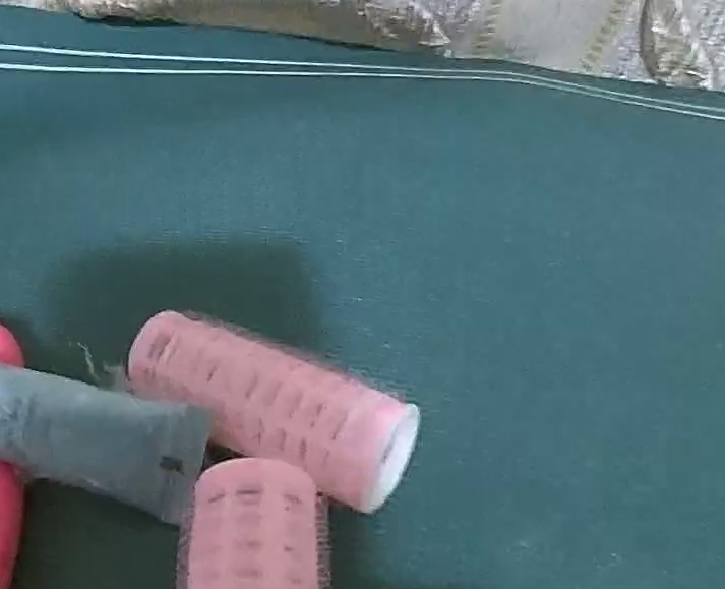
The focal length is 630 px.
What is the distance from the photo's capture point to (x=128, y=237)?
0.228 metres

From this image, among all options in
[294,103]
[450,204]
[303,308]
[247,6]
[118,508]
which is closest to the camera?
[118,508]

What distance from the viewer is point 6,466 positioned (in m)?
0.132

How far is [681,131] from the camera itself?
0.297 metres

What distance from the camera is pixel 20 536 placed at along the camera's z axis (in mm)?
131

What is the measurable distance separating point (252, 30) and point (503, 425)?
307 mm

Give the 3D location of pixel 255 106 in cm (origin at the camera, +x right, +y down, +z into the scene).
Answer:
(-5.0, -9.9, 31.0)

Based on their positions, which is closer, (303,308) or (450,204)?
(303,308)

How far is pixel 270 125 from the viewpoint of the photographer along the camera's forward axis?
11.48 inches

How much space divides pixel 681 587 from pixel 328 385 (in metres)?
0.097

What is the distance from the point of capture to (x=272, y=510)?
4.37 inches

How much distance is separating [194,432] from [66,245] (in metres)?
0.133

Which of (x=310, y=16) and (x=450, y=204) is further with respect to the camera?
(x=310, y=16)

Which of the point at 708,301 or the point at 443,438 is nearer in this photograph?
the point at 443,438

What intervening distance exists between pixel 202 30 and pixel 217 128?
12.1 centimetres

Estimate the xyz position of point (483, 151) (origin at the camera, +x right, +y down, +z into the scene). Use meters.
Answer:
(0.054, -0.064, 0.268)

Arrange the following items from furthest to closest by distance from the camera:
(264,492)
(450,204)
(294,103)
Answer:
1. (294,103)
2. (450,204)
3. (264,492)

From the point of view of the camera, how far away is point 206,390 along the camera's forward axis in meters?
0.139

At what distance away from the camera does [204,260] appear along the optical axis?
212 millimetres

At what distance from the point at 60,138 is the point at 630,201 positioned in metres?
0.280

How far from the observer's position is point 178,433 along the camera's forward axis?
13.2cm

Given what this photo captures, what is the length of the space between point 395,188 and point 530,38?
170 millimetres

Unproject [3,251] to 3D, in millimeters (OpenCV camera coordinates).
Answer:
(-145, -25, 229)
